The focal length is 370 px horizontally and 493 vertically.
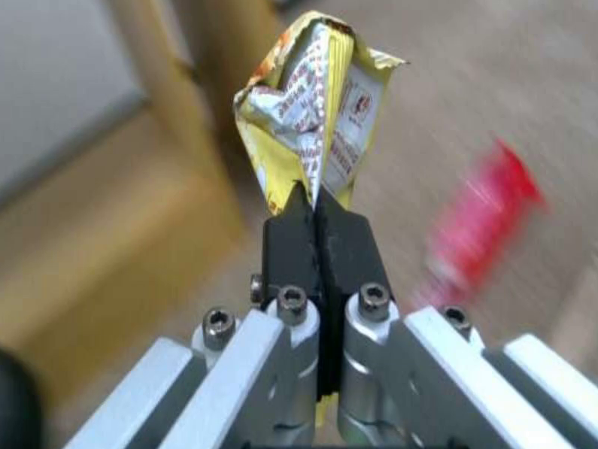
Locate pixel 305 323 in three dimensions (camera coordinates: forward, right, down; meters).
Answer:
(0.090, 0.002, 0.018)

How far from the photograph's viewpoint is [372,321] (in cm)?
9.1

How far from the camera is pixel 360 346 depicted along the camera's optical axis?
0.297 feet

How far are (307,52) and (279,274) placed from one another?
0.221 feet

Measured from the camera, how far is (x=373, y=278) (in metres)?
0.101

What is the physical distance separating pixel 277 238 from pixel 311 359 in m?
0.032

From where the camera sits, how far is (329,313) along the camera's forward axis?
0.100 metres

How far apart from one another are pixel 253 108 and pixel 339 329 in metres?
0.077

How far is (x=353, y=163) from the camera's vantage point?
150mm

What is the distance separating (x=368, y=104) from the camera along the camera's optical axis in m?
0.148

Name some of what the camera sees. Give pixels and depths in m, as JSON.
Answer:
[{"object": "crumpled yellow packet", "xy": [313, 133], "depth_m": 0.131}]

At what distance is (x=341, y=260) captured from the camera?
105mm

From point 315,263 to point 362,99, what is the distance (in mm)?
65

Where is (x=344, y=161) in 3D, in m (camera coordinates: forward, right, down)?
(0.148, 0.018, -0.019)

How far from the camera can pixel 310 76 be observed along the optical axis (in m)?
0.132

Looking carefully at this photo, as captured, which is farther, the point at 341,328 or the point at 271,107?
the point at 271,107
